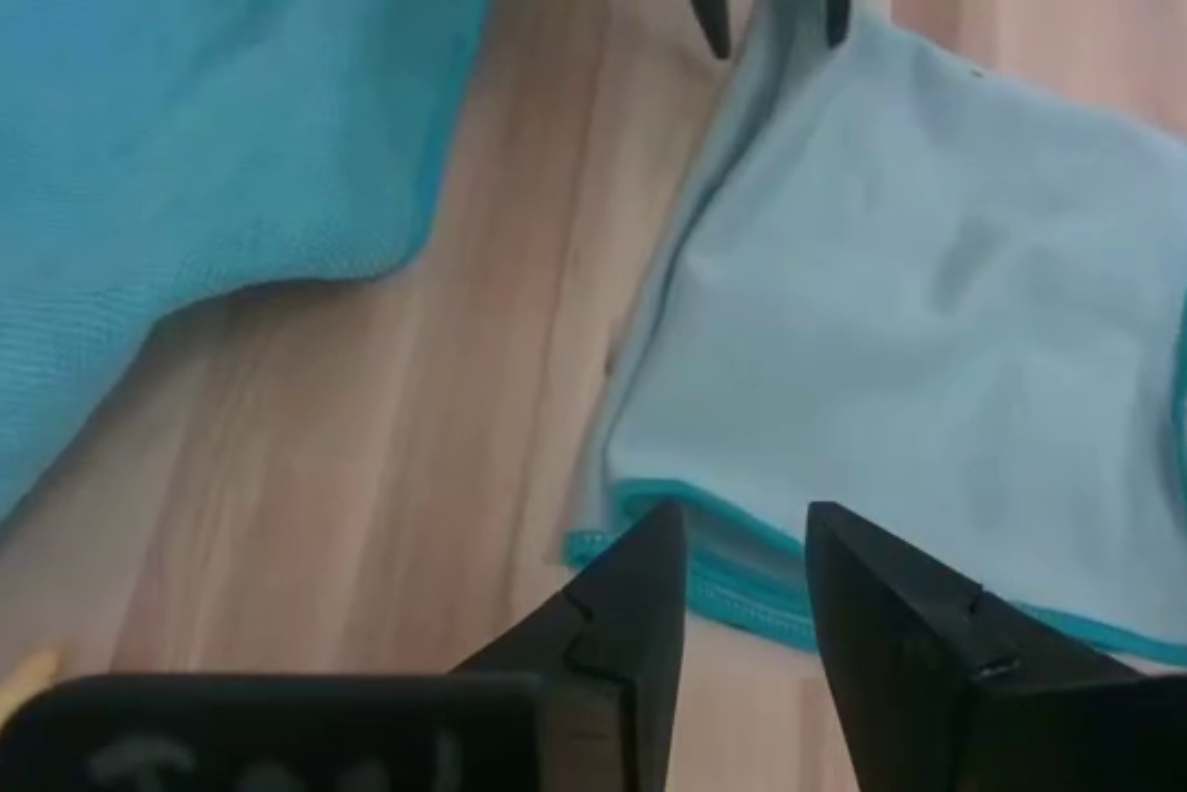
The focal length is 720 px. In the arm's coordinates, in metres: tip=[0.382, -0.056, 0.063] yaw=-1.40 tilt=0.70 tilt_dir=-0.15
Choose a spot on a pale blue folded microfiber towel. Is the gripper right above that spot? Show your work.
Pale blue folded microfiber towel: at (941, 311)
Where the gripper would land: (640, 566)
Gap right in the image ≈ 0.094 m
Gap up in the image ≈ 0.079 m
Image right, in the arm's axes = (cos(yaw), sin(yaw)) = (cos(-1.40), sin(-1.40)) = (0.170, -0.985)
Image up, in the arm's axes = (-sin(yaw), cos(yaw)) = (0.985, 0.170)
Move = gap right * image right + gap up * image up = 0.094 * (0.170, -0.985) + 0.079 * (0.985, 0.170) = (0.094, -0.079) m
Goal = tip + move = (0.382, -0.056) + (0.094, -0.079) = (0.476, -0.135) m
Distance to move = sqrt(0.094^2 + (-0.079)^2) = 0.123 m
Lined up (within 0.02 m)? 0.123 >= 0.02, so no
